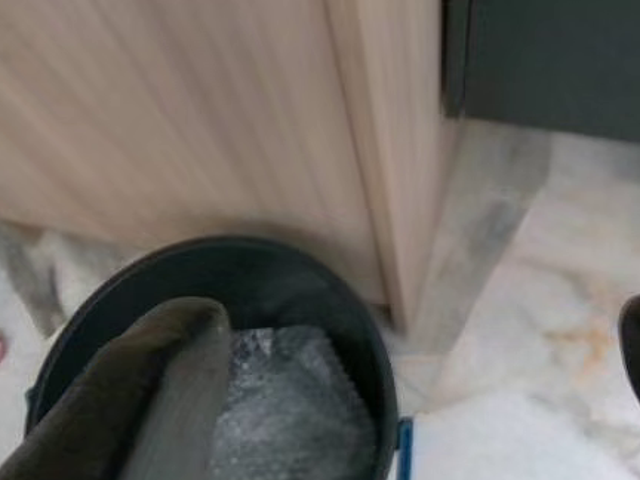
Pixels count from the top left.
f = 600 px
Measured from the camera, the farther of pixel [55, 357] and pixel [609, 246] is pixel [609, 246].
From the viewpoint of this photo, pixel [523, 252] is 70 cm away.
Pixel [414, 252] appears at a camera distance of 60 cm.
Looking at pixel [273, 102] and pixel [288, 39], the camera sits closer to pixel [288, 39].
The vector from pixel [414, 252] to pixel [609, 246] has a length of 26 cm.
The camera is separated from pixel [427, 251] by 69 cm.
